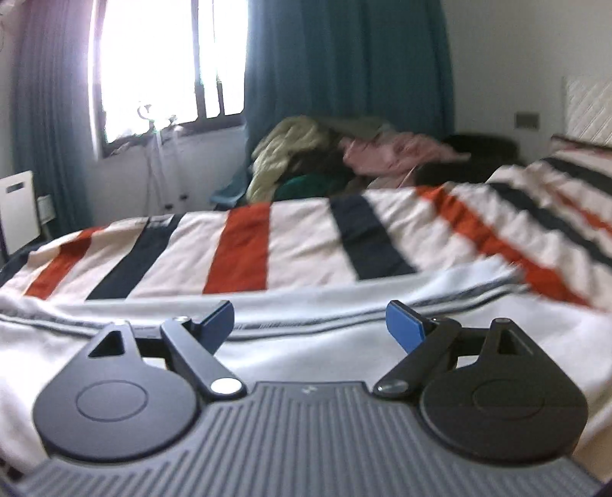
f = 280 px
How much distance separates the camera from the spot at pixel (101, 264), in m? 0.435 meters
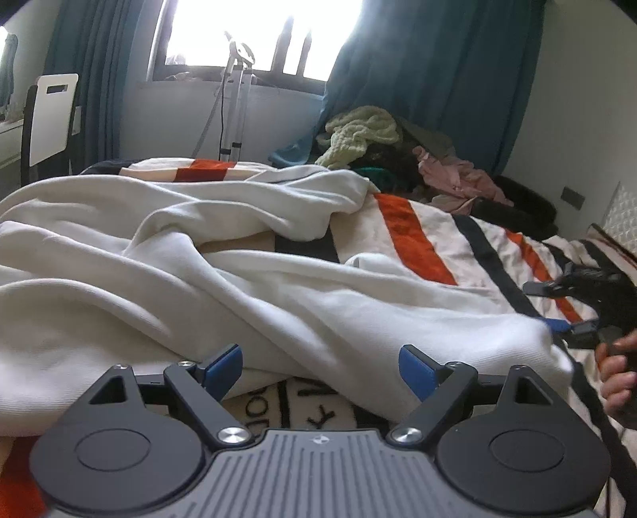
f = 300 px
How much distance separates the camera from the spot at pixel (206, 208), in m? 0.298 meters
